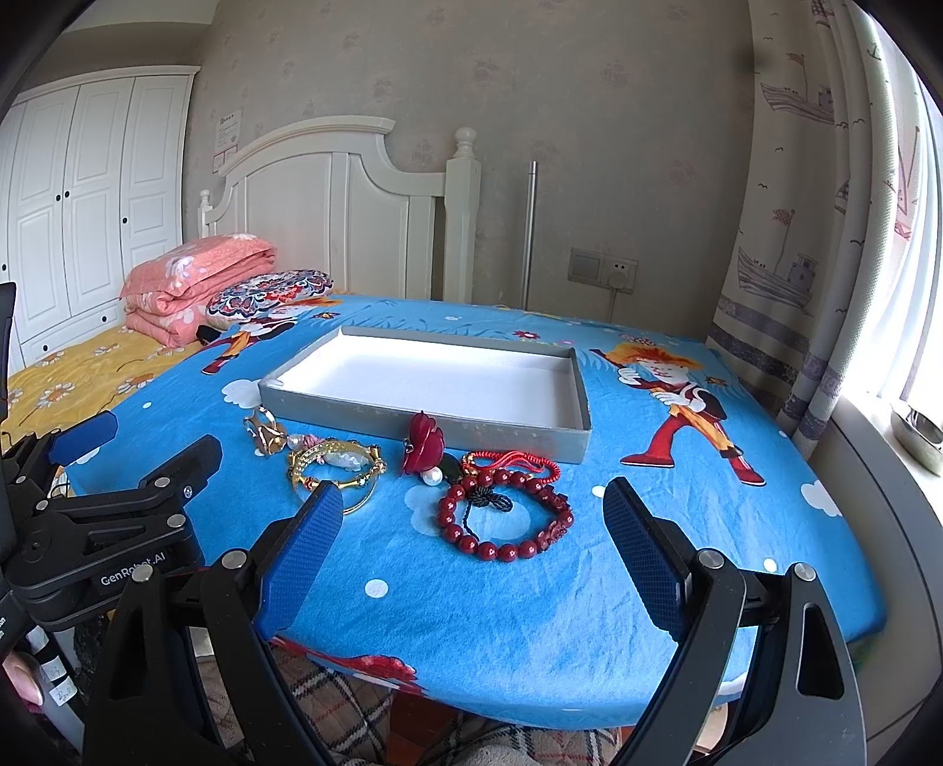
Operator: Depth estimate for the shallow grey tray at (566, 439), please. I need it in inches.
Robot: around 10.3 inches
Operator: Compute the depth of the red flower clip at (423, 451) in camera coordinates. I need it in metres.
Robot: around 0.236 metres
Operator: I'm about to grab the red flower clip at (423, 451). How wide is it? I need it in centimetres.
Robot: around 2.7 centimetres
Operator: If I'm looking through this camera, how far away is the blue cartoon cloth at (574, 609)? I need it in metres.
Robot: around 0.163 metres
